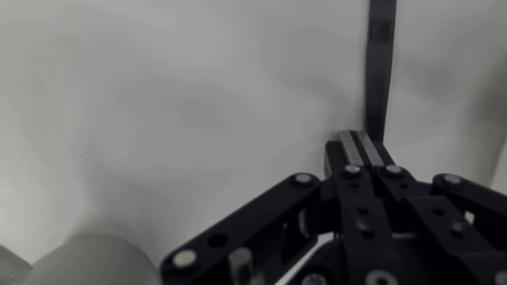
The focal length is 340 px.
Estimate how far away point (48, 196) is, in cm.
17.9
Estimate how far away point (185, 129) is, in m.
0.168
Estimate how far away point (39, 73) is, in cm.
16.4
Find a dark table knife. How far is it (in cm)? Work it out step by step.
Position in the image: (382, 31)
Edges: (365, 48), (392, 50)
Size in the image = √((392 − 365)² + (50 − 48)²) = 27 px
Real size ≈ 1.2 cm
Distance from the camera = focal length × real size ÷ size in the image = 340 × 1.2 ÷ 27 = 15.1 cm
